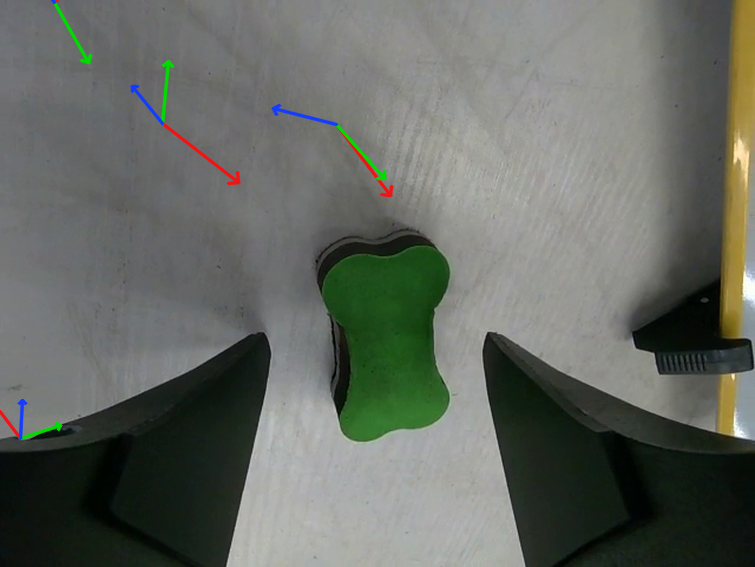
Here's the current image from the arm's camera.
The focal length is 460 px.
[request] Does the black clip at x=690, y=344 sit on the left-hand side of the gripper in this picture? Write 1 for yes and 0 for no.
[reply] 0
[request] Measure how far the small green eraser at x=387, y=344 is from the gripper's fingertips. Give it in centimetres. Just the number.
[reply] 0.4
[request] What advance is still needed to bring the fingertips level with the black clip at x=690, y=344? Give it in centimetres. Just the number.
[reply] 1.5
